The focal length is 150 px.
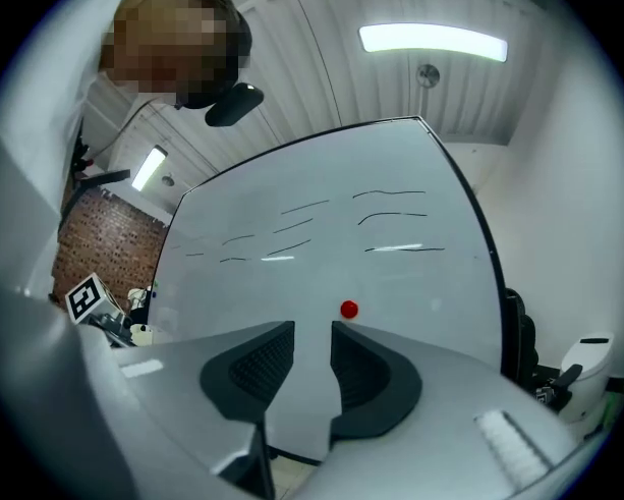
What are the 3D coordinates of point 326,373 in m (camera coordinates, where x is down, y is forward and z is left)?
(0.193, 0.204, -0.022)

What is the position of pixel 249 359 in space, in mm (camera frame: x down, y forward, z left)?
(53, 62, 30)

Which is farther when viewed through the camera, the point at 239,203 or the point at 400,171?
the point at 239,203

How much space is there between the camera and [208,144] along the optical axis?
1385mm

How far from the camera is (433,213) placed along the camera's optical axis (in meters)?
0.233

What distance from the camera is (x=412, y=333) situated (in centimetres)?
18.4

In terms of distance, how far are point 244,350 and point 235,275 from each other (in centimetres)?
31.2

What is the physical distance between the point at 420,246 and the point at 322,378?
26.5cm

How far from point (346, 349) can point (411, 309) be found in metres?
0.172

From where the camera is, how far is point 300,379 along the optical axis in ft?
0.692

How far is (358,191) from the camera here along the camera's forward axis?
0.305 meters

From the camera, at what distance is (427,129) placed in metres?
0.306

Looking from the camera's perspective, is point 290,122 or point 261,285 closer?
point 261,285

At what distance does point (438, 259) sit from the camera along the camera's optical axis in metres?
0.206

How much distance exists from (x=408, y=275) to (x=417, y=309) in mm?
53

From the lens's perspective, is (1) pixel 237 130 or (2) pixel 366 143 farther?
(1) pixel 237 130

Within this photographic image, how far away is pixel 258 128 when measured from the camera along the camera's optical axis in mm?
1324

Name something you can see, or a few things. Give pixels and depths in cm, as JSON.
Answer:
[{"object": "whiteboard", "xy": [288, 263], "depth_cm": 30.1}, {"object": "red magnet", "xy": [349, 311], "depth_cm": 22.8}]
